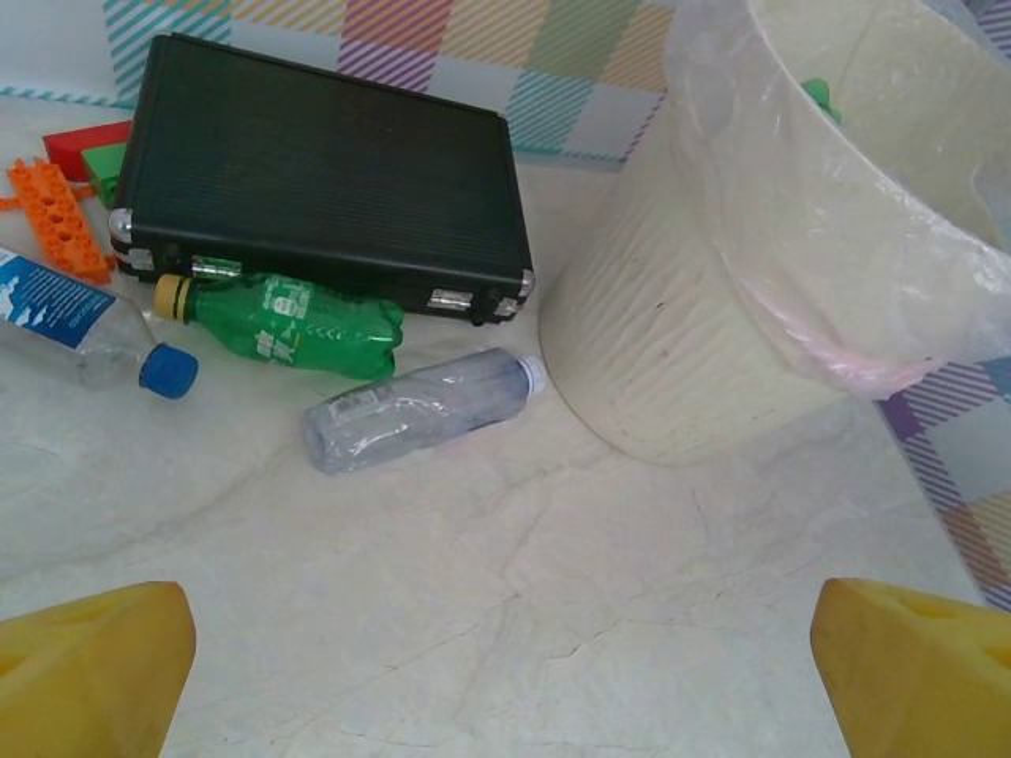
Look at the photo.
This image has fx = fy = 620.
<question>Please report the distance between the lens and the black case. Use inches.</question>
<answer>17.7 inches</answer>
<question>What's the straight distance from the blue label at column 43, row 300 over to the black case at column 269, row 165? Use inches.</question>
<answer>6.9 inches</answer>
<question>Which one is physically bigger: the green bottle, or the black case?</question>
<answer>the black case</answer>
<question>Hey, how wide's the green bottle? Use inches.</question>
<answer>2.3 inches</answer>
